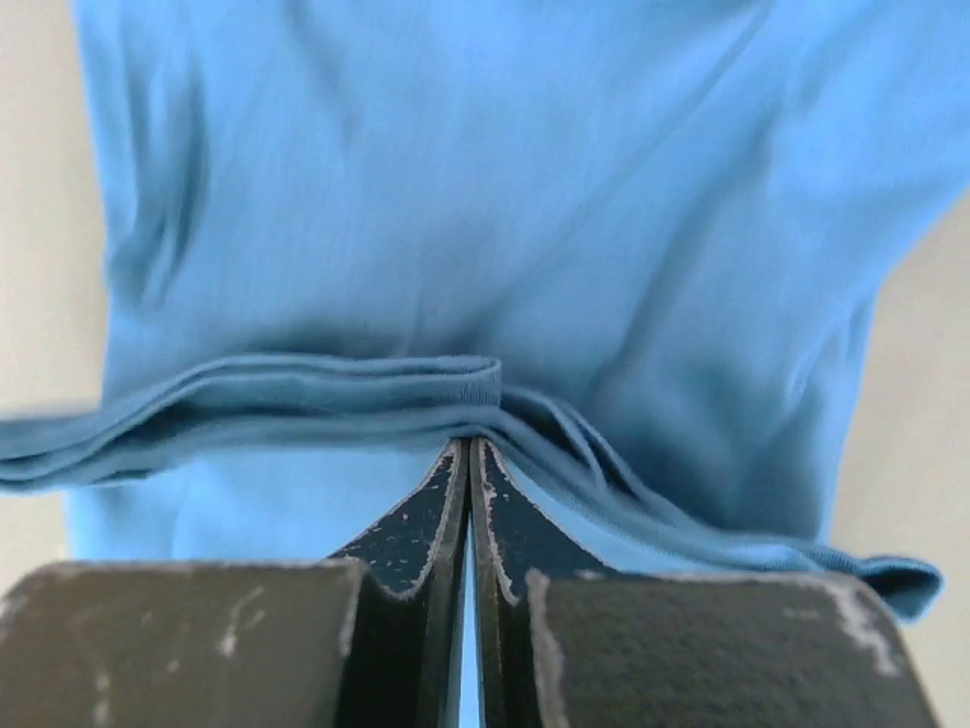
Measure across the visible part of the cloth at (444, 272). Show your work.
Physical size ≈ 21.7 cm
Endpoints: (108, 248), (872, 304)
Size in pixels = √((872 − 108)² + (304 − 248)²) = 766 px
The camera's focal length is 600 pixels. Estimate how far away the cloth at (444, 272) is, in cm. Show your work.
Depth = focal length × physical size / size in pixels = 600 × 21.7 / 766 = 17.0 cm
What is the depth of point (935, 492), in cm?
18.1
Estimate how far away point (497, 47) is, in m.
0.154
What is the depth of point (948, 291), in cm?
16.8
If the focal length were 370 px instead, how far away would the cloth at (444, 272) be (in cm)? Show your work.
Depth = focal length × physical size / size in pixels = 370 × 21.7 / 766 = 10.5 cm
